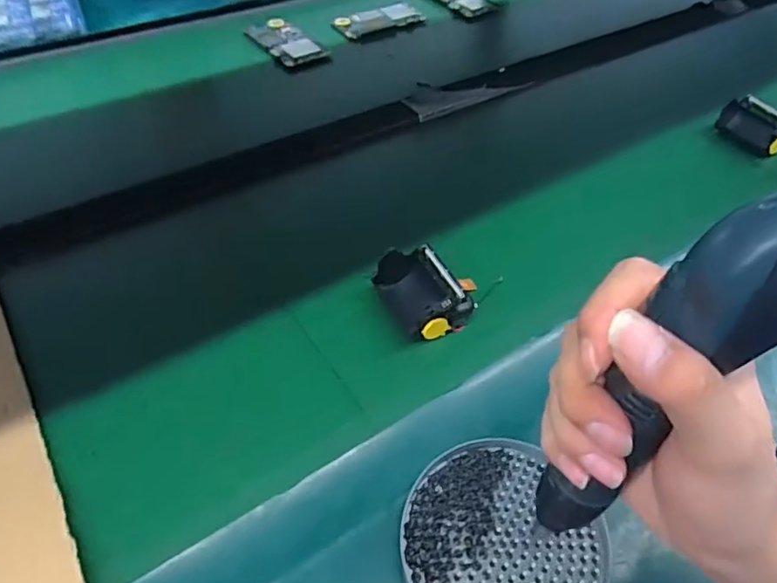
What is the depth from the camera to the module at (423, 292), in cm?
43.6
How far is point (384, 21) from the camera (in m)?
0.786
